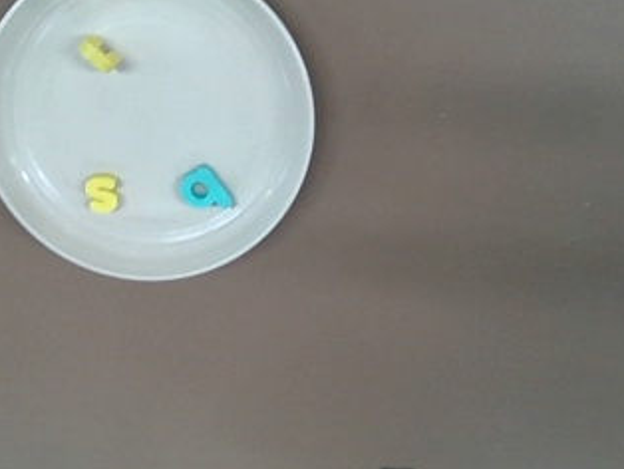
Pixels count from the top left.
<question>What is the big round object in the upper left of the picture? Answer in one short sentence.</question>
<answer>It is a pale, whitish plate.</answer>
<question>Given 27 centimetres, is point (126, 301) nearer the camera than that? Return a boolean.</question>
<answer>false</answer>
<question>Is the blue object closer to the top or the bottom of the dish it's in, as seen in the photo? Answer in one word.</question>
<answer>Bottom</answer>
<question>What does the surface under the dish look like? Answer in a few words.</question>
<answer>A plain, brownish-grey surface</answer>
